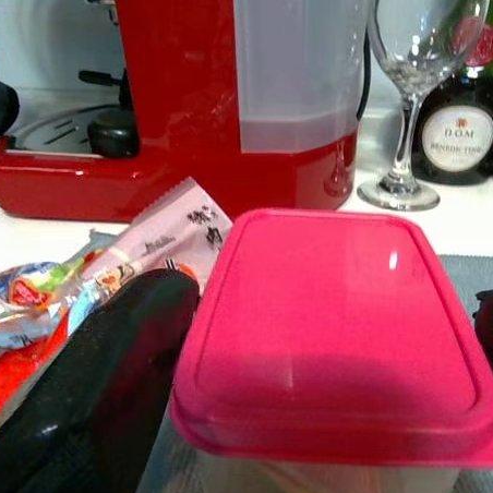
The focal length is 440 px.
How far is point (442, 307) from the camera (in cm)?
9.7
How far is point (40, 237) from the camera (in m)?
0.273
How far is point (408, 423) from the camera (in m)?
0.070
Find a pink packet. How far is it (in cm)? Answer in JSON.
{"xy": [184, 228], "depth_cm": 16.8}
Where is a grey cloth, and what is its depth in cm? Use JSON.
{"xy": [480, 490], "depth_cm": 12.1}
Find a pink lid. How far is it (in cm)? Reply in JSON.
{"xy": [332, 349], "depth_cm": 8.5}
